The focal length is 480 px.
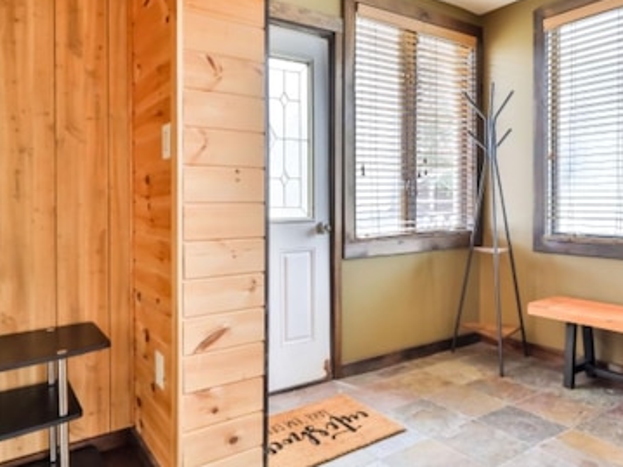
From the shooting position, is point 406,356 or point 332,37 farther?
point 406,356

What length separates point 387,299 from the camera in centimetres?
336

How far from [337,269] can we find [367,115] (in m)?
1.03

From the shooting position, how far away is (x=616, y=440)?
2423mm

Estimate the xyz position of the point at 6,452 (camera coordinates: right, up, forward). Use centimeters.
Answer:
(-118, -83, 184)

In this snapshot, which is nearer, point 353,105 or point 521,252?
point 353,105

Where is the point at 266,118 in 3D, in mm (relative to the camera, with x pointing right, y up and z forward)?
(-176, 440, 1782)

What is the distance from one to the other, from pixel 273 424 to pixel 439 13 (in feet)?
9.77

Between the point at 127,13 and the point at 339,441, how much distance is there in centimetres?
217

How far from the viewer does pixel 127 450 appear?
2.07 m

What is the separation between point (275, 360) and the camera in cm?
286

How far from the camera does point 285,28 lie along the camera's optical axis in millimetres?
2752

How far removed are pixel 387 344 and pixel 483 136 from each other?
176 cm

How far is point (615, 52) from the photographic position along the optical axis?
306 centimetres

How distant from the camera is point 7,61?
1.71m

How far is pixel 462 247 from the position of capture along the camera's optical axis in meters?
3.78

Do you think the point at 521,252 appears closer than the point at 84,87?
No

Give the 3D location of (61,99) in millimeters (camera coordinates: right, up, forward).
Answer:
(-1014, 544, 1835)

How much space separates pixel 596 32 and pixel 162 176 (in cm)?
298

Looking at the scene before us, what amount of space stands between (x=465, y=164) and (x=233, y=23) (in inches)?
101

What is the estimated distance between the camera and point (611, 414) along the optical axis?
2706 mm

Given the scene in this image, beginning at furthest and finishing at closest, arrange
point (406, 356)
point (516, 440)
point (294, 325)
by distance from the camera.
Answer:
point (406, 356)
point (294, 325)
point (516, 440)

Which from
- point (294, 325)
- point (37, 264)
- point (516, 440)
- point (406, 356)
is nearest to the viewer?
point (37, 264)
